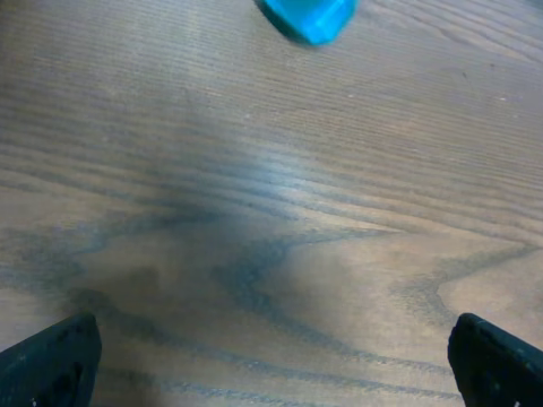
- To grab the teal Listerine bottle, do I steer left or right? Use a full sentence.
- In this image, the teal Listerine bottle sits on the gripper's right.
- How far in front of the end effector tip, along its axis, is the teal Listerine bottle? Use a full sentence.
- The forward offset of the teal Listerine bottle from the gripper's fingertips along the gripper's axis is 20.9 cm.
